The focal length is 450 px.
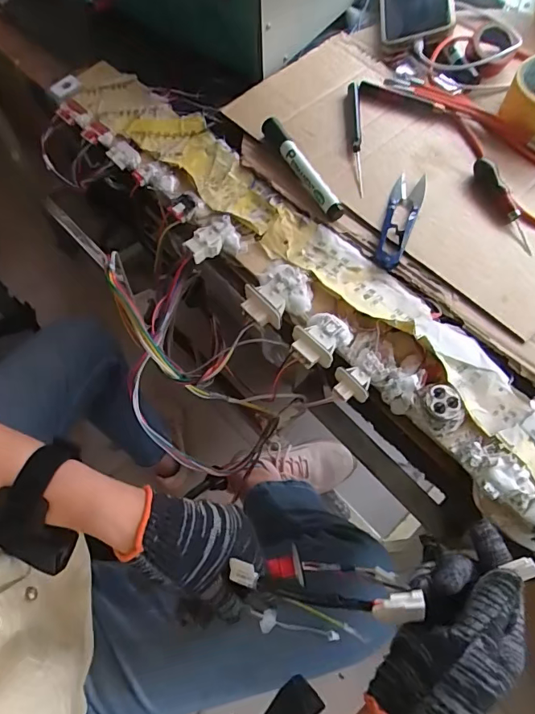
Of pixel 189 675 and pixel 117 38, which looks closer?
pixel 189 675

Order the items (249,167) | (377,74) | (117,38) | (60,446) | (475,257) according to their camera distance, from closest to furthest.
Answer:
1. (60,446)
2. (475,257)
3. (249,167)
4. (377,74)
5. (117,38)

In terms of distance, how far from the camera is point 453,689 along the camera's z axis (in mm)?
266

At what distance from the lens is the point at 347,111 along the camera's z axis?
502mm

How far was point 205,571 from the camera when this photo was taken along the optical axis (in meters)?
0.332

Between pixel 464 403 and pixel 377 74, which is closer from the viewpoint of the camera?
pixel 464 403

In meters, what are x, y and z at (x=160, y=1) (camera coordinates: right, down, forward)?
(-0.138, -0.458, 0.584)

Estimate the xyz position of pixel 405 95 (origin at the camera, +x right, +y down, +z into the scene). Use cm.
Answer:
(15.7, -29.7, 51.5)

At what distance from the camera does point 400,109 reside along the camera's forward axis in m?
0.508

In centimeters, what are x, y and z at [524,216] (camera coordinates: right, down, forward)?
(24.9, -13.7, 44.0)

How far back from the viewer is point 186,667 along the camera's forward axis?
16.78 inches

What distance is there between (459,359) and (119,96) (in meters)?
0.462

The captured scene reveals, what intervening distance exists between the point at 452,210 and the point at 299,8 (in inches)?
12.12

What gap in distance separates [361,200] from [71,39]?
0.593 meters

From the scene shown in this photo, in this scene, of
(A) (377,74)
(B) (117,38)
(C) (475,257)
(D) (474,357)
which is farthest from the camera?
(B) (117,38)

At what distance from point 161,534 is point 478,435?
9.80 inches

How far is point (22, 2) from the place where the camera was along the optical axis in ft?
2.317

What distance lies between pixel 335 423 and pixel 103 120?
0.430m

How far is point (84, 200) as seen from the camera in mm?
1287

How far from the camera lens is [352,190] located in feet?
1.491

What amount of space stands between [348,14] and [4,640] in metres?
0.783

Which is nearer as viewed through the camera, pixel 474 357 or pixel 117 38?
pixel 474 357

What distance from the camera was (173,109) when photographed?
0.500 m
